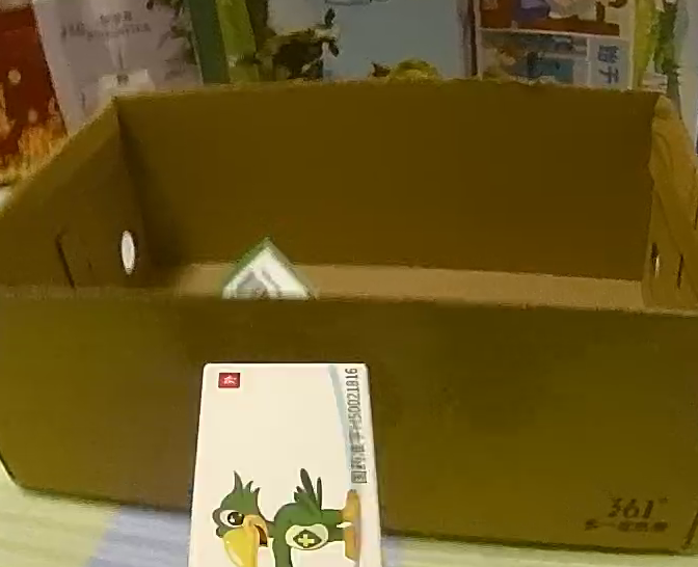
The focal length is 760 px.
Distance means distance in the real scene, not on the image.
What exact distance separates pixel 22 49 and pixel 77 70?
0.064 metres

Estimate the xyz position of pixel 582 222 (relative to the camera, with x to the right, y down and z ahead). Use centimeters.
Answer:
(14.2, -4.0, 46.2)

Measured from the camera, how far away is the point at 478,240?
48.5 cm

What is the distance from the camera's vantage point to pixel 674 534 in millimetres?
303

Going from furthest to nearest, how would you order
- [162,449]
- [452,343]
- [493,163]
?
1. [493,163]
2. [162,449]
3. [452,343]

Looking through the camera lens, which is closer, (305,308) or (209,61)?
(305,308)

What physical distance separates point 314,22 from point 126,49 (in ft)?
0.509

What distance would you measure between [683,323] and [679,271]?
0.407 ft

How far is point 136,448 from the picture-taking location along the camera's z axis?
13.04 inches

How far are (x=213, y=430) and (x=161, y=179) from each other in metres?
0.374

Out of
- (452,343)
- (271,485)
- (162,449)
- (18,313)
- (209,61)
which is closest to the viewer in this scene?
(271,485)

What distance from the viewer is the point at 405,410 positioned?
288mm

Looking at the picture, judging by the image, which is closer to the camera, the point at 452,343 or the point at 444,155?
the point at 452,343

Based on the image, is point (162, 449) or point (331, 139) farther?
point (331, 139)

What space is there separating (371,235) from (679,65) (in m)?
0.298

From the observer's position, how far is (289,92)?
44.9 cm

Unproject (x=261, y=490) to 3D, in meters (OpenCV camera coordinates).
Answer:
(-0.016, 0.038, 0.140)

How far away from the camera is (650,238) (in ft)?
1.459

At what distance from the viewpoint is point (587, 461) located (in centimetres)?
28.6

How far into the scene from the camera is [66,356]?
0.305 m

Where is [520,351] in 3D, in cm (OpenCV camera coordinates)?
(5.9, 2.2, 26.1)

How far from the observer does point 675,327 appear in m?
0.245

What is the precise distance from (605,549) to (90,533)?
244mm
